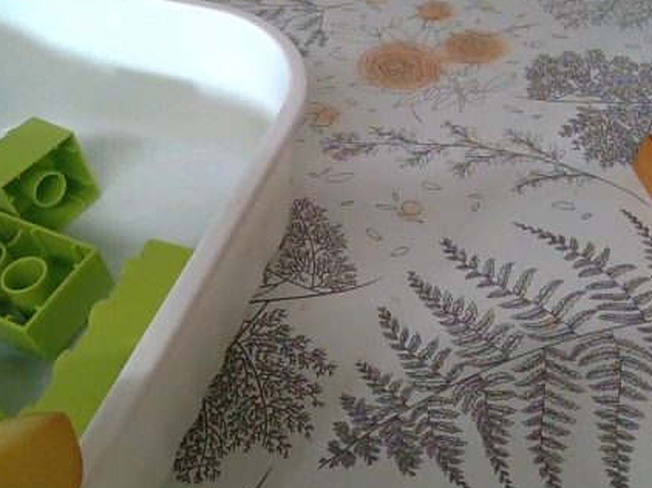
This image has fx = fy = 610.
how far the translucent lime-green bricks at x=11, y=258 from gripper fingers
I'd put it at 5.6 inches.

